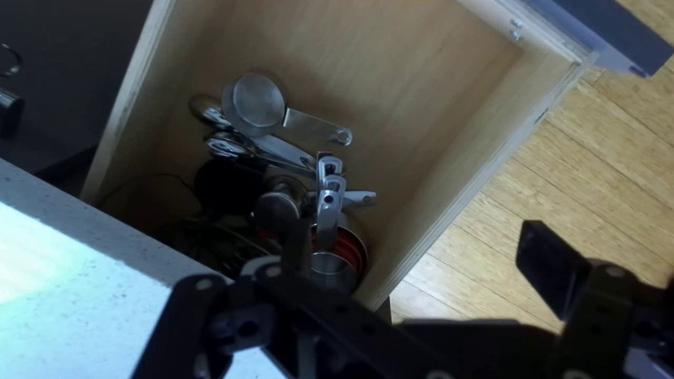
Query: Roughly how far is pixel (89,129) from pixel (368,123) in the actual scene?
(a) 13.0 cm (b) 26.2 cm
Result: b
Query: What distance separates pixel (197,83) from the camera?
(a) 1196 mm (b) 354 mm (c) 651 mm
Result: b
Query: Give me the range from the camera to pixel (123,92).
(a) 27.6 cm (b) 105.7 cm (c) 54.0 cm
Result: a
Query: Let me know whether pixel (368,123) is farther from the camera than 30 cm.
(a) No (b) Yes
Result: b
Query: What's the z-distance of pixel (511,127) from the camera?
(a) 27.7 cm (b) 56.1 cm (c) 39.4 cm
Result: a
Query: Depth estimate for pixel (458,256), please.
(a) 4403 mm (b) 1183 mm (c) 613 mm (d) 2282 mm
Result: b
